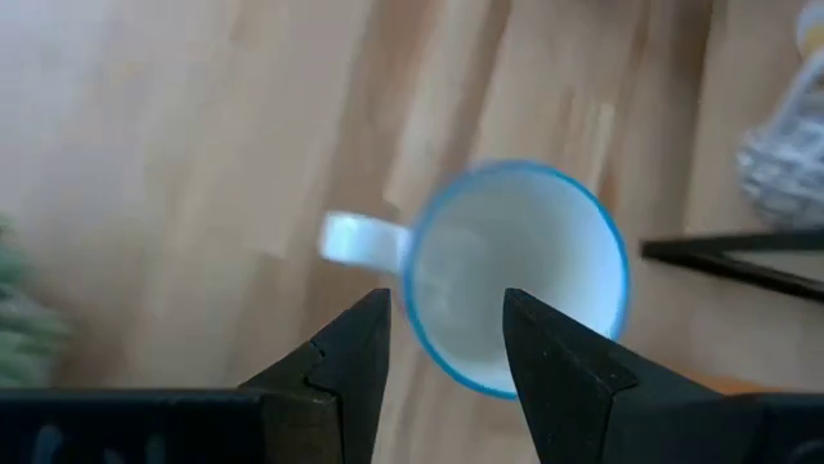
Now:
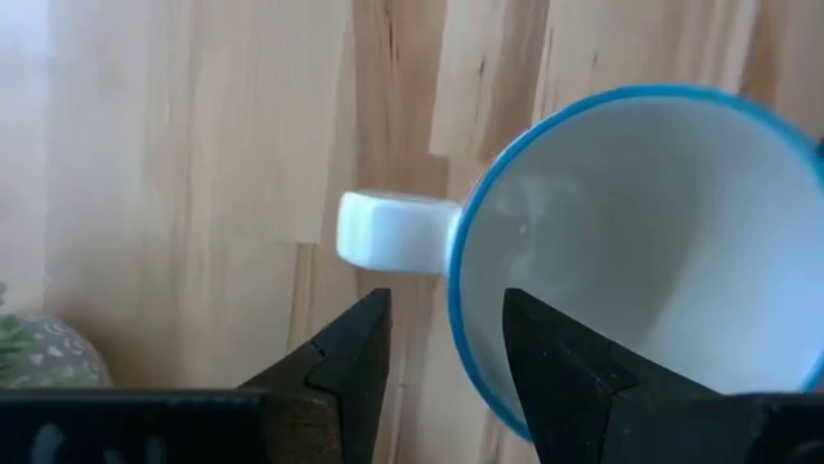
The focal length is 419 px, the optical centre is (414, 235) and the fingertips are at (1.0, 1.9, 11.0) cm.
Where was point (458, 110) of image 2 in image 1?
[411, 171]
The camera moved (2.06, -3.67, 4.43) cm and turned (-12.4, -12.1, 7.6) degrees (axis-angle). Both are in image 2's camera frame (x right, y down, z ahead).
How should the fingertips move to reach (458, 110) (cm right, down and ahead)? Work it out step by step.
Same point in image 1: (411, 171)
Lens distortion: small
With the camera's turn undone = (411, 171) rotated by (12.4, 12.1, -7.6) degrees = (488, 66)
Disparity in y = 66 - 110 = -44 px
Pixels from centre = 66 - 235 = -169 px
Depth = (focal length × move down - pixels from centre × move ahead) / disparity = (419 × (-3.67) - (-169) × 4.43) / (-44) = (-1537.73 - (-748.67)) / (-44) = -789.06 / (-44) = 17.9 cm
Right of the camera = (x - centre x) × depth / focal length = (458 - 414) × 17.9 / 419 = 1.9 cm
Down from the camera = (y - centre y) × depth / focal length = (110 - 235) × 17.9 / 419 = -5.3 cm
From the fingertips = (right, down, depth) - fingertips = (1.9, -5.3, 17.9) - (1.0, 1.9, 11.0) = (0.9, -7.2, 6.9) cm
Would closing now pinch that exact spot? no
